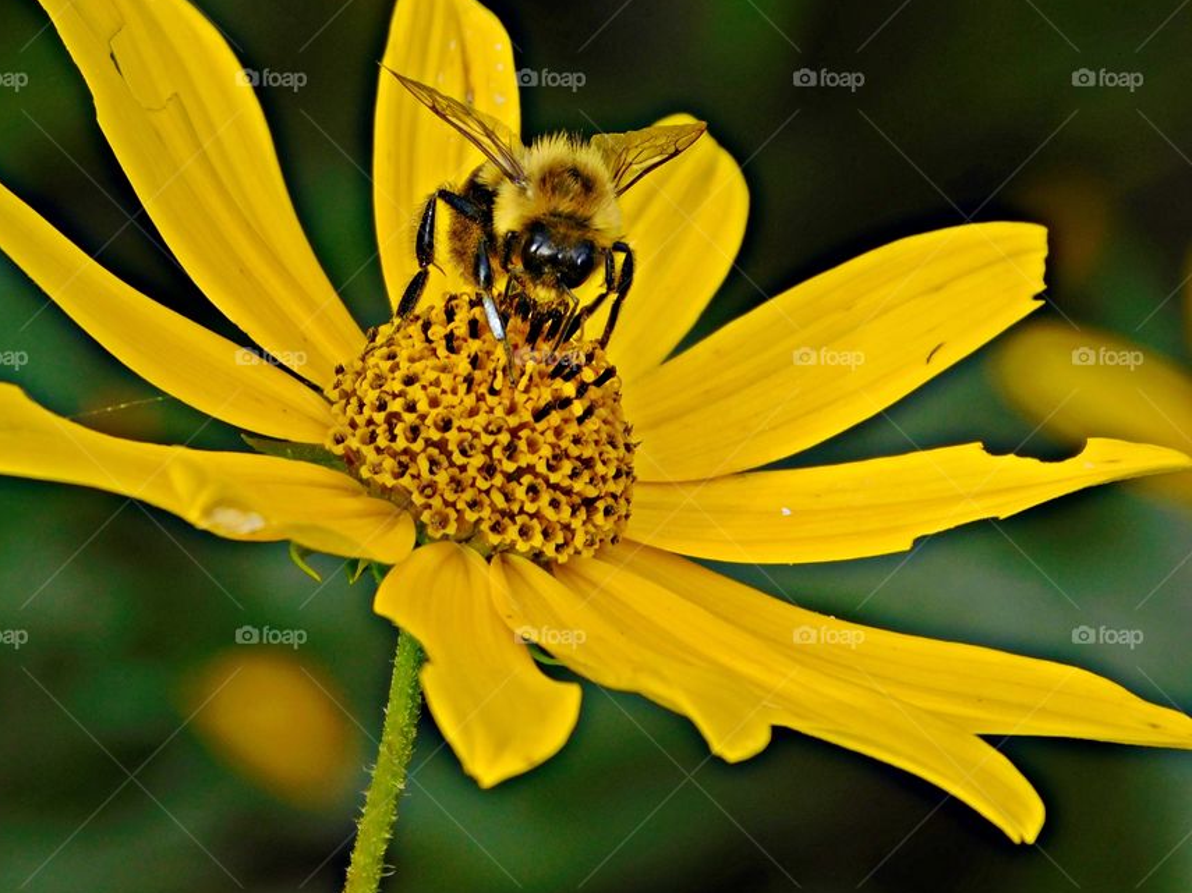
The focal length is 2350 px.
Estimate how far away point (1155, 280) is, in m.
0.128
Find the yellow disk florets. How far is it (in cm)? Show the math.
Position in the image: (487, 433)
Opposite edges: (339, 367), (629, 498)
Span in pixels = √((629 − 339)² + (498 − 367)²) = 318 px
True span ≈ 1.4 cm
Depth = focal length × true span ÷ span in pixels = 2350 × 1.4 ÷ 318 = 10.3 cm
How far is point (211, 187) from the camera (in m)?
0.108
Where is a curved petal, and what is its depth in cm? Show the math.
Position in the image: (766, 683)
Opposite edges: (510, 566), (1042, 808)
Span in pixels = √((1042 − 510)² + (808 − 566)²) = 584 px
True span ≈ 2.3 cm
Depth = focal length × true span ÷ span in pixels = 2350 × 2.3 ÷ 584 = 9.3 cm
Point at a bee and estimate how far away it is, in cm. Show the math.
Position in the image: (538, 220)
Opposite edges: (399, 304), (703, 131)
Span in pixels = √((703 − 399)² + (304 − 131)²) = 350 px
True span ≈ 1.6 cm
Depth = focal length × true span ÷ span in pixels = 2350 × 1.6 ÷ 350 = 10.7 cm
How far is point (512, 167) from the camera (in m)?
0.106
